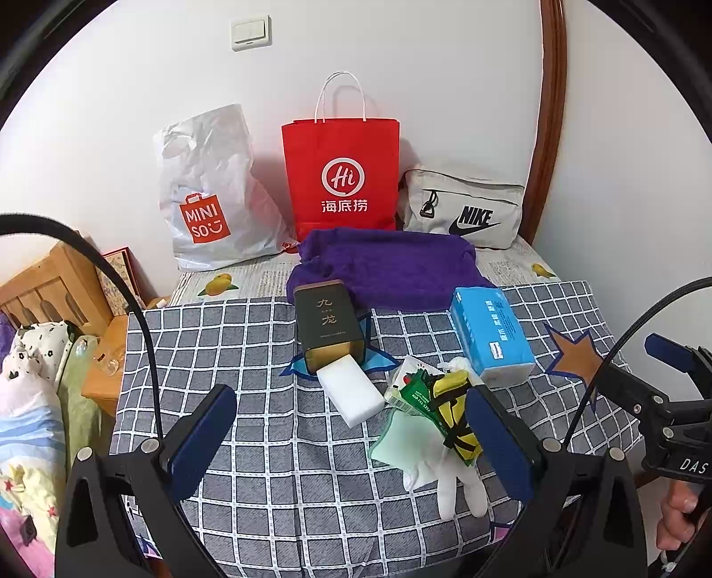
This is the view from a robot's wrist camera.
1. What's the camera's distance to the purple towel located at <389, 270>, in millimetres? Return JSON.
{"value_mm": 527}
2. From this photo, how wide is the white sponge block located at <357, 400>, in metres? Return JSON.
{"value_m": 0.052}
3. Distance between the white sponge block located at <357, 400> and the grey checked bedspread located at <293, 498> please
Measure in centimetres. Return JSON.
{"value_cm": 13.8}
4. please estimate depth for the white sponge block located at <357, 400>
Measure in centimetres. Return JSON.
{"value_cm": 30.2}
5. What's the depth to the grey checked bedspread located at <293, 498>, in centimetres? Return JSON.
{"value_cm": 23.9}
